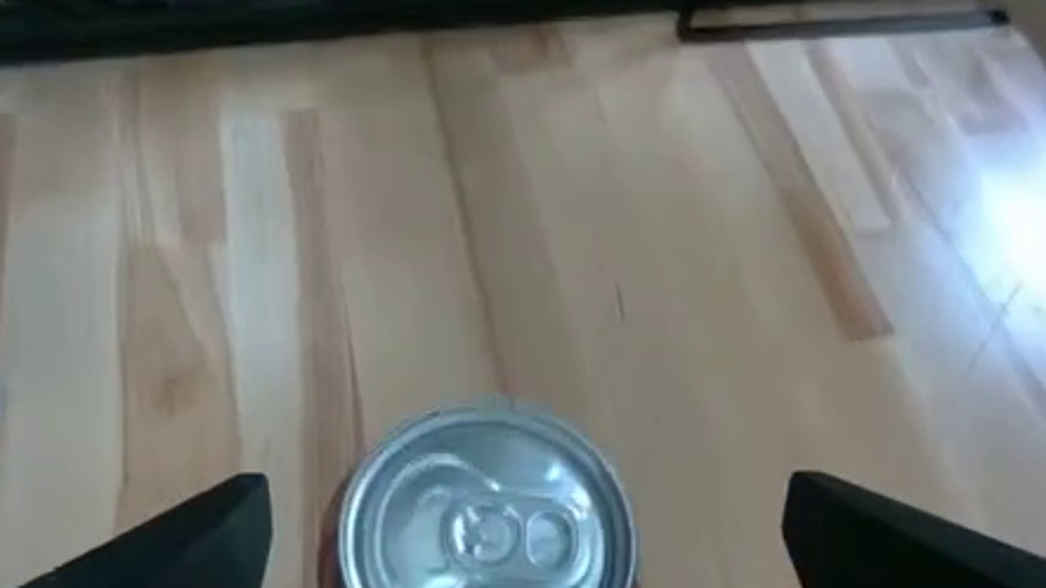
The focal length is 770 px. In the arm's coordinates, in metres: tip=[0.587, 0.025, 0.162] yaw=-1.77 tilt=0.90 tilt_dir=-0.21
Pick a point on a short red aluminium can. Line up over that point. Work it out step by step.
Short red aluminium can: pixel (487, 560)
Going straight down, the gripper lands at: (527, 576)
Gap right in the image ≈ -0.008 m
Gap up in the image ≈ 0.003 m
Image right, in the arm's axes = (cos(yaw), sin(yaw)) = (cos(-1.77), sin(-1.77)) = (-0.198, -0.980)
Image up, in the arm's axes = (-sin(yaw), cos(yaw)) = (0.980, -0.198)
Move = gap right × image right + gap up × image up = -0.008 × (-0.198, -0.980) + 0.003 × (0.980, -0.198) = (0.005, 0.007) m
Target = tip + move = (0.587, 0.025) + (0.005, 0.007) = (0.592, 0.032) m
Length of the move = √(0.005² + 0.007²) = 0.009 m
Lined up to begin with (within 0.02 m)? 0.009 < 0.02, so yes
